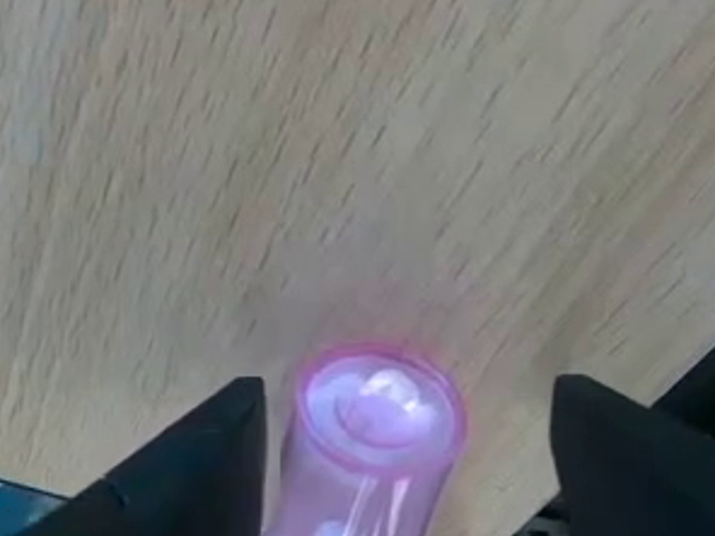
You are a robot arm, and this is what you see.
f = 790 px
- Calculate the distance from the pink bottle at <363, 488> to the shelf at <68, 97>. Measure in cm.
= 6.3
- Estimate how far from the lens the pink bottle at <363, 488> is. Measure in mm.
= 108
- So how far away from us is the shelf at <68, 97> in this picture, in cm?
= 9.0
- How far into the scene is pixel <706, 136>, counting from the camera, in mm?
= 88
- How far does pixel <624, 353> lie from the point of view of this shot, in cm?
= 10.8
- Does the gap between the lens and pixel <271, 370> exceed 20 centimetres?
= no
